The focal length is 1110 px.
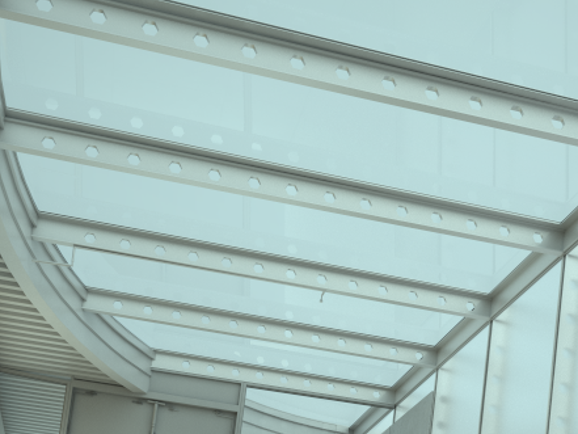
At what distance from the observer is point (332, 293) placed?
441 inches

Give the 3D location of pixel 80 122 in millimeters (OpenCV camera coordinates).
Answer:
(-1500, -603, 9258)

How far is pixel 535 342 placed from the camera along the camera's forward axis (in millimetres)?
9984

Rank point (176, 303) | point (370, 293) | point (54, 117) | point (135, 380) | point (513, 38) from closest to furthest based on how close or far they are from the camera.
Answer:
point (513, 38) < point (54, 117) < point (370, 293) < point (176, 303) < point (135, 380)

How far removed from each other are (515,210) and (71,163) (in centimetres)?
357

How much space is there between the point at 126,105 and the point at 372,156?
1804mm

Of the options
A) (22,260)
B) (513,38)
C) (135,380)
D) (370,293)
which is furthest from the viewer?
(135,380)

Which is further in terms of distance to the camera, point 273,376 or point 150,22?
point 273,376

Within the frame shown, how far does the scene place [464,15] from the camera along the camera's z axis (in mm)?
7534

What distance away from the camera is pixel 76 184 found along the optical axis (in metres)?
10.2

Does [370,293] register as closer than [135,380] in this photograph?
Yes

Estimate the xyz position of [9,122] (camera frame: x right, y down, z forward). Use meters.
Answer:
(-2.00, -0.59, 9.26)

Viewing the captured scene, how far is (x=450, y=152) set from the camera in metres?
9.02

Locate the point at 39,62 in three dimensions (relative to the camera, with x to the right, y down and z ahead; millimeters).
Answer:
(-1621, -915, 8581)

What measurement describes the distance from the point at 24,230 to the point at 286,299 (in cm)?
281

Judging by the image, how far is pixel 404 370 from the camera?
13812 mm

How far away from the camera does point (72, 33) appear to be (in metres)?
7.75

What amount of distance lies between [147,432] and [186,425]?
0.48 m

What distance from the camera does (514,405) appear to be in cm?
1009

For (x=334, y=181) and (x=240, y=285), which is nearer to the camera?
(x=334, y=181)

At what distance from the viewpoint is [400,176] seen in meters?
9.44

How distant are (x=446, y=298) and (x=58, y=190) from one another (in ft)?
12.1

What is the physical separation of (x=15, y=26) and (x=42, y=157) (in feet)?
5.77
